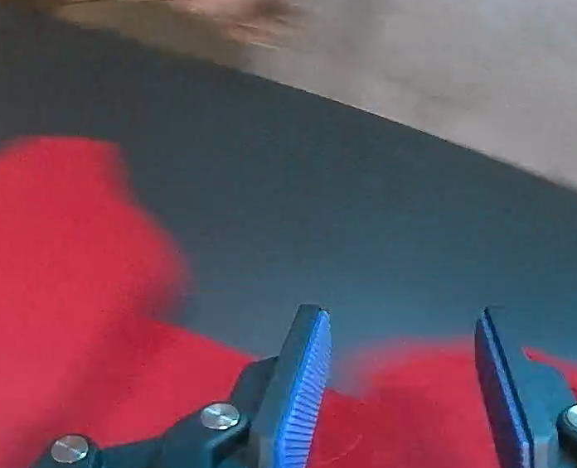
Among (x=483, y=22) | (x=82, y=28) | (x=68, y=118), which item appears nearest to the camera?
(x=68, y=118)

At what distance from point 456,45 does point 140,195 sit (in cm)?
36.9

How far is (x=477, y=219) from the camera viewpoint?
274 mm

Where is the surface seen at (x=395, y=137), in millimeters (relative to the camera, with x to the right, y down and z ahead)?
(65, -60, 305)

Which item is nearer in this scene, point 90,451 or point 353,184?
point 90,451

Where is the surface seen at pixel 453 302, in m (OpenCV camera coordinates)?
(0.080, 0.035, 0.238)

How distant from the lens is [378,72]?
0.525 metres

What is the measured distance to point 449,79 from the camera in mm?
497

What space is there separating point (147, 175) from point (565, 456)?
0.761 feet

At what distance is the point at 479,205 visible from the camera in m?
0.282

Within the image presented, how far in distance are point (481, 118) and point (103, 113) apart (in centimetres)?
40.2

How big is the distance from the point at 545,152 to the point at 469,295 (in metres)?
0.353

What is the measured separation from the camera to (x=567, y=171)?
517mm

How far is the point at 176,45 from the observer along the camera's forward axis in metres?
0.340

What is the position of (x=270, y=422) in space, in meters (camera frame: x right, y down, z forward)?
(-0.004, 0.032, 0.084)

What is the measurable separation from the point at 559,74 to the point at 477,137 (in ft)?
0.401

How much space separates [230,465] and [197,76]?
27.6 cm

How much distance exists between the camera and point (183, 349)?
188 mm

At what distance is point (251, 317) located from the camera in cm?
21.9

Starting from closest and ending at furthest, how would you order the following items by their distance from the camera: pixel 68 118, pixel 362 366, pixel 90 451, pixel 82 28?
1. pixel 90 451
2. pixel 362 366
3. pixel 68 118
4. pixel 82 28

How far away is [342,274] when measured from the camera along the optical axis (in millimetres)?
240

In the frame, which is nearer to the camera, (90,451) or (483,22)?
(90,451)

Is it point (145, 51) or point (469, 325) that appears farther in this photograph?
point (145, 51)
